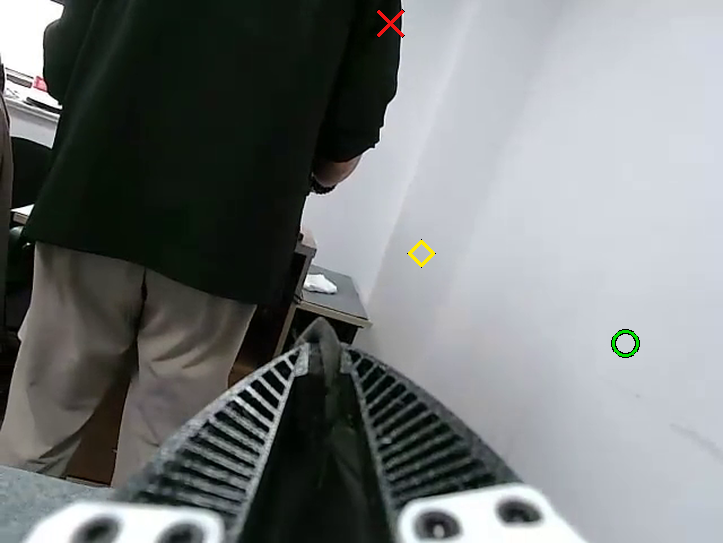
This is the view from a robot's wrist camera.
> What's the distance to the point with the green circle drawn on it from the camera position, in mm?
Close to 902 millimeters.
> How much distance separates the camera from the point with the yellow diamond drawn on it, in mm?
Roughly 1613 millimeters from the viewpoint.
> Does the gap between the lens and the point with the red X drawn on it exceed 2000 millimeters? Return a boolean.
false
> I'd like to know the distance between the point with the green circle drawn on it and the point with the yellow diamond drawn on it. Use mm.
approx 774 millimeters
